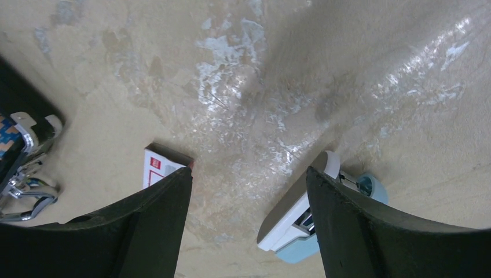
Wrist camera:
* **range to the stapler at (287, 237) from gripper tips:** 7.4 cm
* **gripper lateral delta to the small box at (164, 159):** 6.7 cm left
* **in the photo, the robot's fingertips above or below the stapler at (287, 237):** above
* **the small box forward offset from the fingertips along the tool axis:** 4.8 cm
